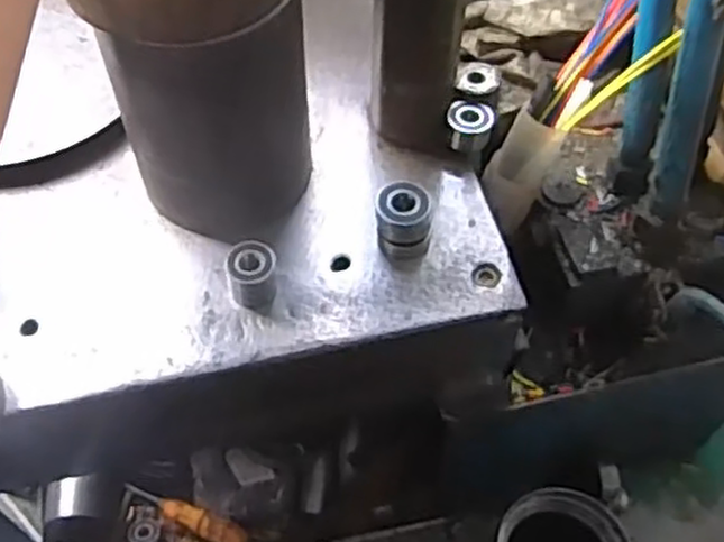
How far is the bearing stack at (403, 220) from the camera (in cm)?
60.5
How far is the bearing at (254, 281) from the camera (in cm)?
58.3
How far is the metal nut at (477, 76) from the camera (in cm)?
66.0
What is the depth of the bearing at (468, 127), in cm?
65.2
